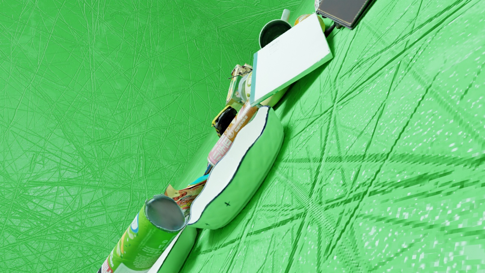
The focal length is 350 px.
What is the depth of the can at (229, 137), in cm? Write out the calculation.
Edge pixels: (251, 106), (209, 164)
Real size ≈ 13.9 cm
Apparent size = √((251 − 209)² + (164 − 106)²) = 72 px
Distance from the camera = focal length × real size / apparent size = 350 × 13.9 / 72 = 67.6 cm
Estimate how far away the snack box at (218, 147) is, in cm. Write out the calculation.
Edge pixels: (232, 123), (204, 174)
Real size ≈ 14.5 cm
Apparent size = √((232 − 204)² + (174 − 123)²) = 58 px
Distance from the camera = focal length × real size / apparent size = 350 × 14.5 / 58 = 87.5 cm
